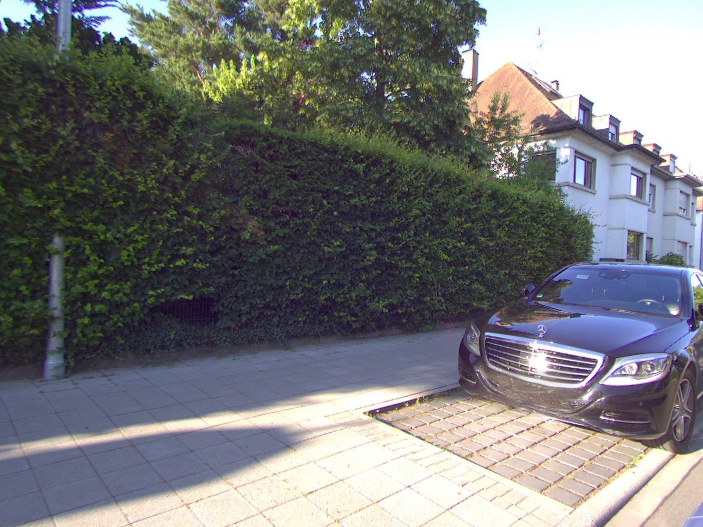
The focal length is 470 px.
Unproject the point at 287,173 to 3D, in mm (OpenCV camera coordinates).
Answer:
(-894, -1209, 6607)

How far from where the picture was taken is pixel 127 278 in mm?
5061

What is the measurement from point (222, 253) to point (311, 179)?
159 centimetres

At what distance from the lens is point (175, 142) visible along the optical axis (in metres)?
5.30

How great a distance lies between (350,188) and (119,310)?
3.43 meters

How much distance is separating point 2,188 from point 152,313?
1871 millimetres

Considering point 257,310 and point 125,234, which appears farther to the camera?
point 257,310

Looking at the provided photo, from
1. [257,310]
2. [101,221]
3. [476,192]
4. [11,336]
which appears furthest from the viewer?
[476,192]

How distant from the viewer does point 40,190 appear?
4443 mm

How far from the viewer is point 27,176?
4392 millimetres

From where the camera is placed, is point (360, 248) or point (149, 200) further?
point (360, 248)

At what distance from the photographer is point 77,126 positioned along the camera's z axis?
15.2 ft

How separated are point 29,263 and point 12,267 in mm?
141

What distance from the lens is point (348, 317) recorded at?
287 inches

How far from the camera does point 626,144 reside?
2266cm

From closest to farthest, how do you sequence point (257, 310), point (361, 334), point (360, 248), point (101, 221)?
point (101, 221) → point (257, 310) → point (360, 248) → point (361, 334)

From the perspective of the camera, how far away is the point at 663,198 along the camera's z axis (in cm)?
2890

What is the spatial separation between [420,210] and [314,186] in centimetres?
218

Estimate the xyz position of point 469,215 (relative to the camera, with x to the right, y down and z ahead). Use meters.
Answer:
(2.20, -0.86, 8.93)

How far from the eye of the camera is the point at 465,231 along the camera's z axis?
906 centimetres

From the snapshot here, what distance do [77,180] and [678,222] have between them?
33.4 meters

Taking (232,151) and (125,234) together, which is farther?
(232,151)

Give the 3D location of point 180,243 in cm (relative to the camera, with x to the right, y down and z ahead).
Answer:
(-197, -22, 539)
